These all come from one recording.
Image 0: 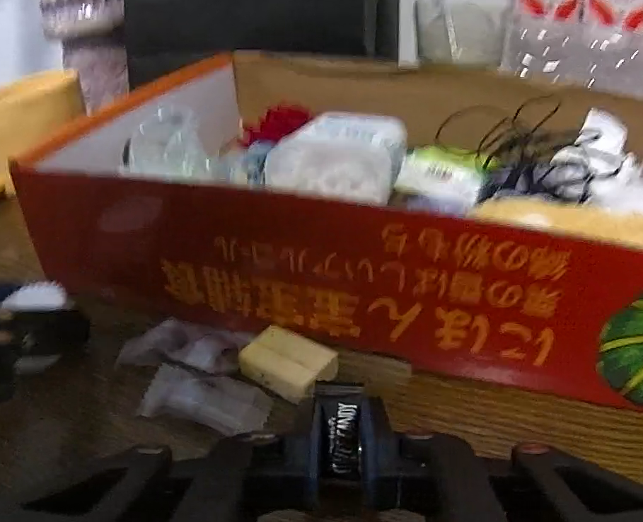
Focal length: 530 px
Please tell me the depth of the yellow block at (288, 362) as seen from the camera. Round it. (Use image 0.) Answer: 19cm.
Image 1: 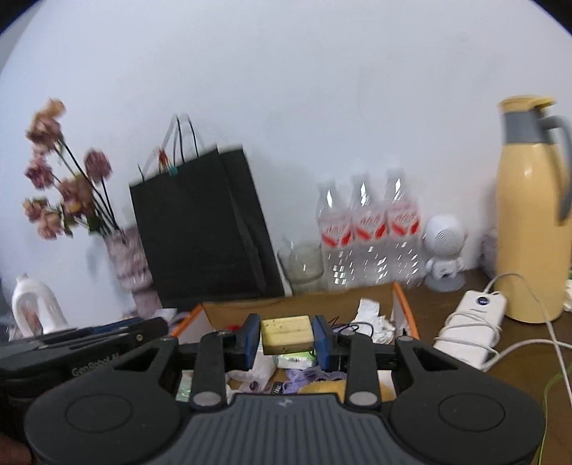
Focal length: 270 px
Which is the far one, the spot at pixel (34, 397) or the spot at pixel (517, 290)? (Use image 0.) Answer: The spot at pixel (34, 397).
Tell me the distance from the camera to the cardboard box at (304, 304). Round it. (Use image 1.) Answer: 40cm.
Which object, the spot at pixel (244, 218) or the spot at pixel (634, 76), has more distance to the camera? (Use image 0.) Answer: The spot at pixel (634, 76).
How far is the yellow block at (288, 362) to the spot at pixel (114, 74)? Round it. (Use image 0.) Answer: 48cm.
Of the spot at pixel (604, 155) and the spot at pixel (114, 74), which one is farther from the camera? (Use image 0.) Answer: The spot at pixel (114, 74).
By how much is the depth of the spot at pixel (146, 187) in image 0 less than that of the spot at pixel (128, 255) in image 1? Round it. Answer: 34cm.
